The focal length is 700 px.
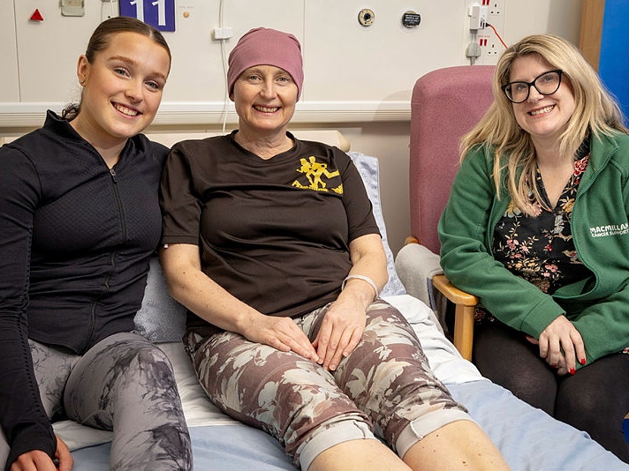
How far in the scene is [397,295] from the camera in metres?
2.23

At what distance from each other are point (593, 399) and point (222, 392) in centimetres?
95

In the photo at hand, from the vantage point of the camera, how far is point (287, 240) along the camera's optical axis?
1885 mm

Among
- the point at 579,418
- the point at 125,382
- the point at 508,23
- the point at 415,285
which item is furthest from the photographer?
the point at 508,23

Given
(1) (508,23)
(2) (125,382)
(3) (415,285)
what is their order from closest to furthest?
(2) (125,382) < (3) (415,285) < (1) (508,23)

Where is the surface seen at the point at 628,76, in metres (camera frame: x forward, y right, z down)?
(2.55, 1.15, -0.58)

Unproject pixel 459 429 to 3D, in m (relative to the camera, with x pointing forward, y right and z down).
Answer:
(1.38, 0.29, 0.38)

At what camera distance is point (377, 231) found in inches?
79.7

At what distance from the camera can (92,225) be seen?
1.64 meters

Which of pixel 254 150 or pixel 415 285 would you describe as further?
pixel 415 285

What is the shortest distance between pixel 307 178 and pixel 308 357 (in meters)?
0.57

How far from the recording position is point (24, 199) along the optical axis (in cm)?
154

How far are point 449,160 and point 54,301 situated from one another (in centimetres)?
146

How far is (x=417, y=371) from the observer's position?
59.5 inches

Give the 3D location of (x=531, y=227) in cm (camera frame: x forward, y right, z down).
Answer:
(200, 62, -2)

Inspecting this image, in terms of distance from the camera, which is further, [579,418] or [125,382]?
[579,418]

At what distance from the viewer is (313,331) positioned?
175cm

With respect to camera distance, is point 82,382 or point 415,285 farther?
point 415,285

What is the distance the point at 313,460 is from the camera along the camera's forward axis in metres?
1.32

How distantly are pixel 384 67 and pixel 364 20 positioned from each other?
0.20 m

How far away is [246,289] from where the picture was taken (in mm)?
1798

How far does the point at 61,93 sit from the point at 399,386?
170 centimetres

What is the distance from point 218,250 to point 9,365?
0.61 m
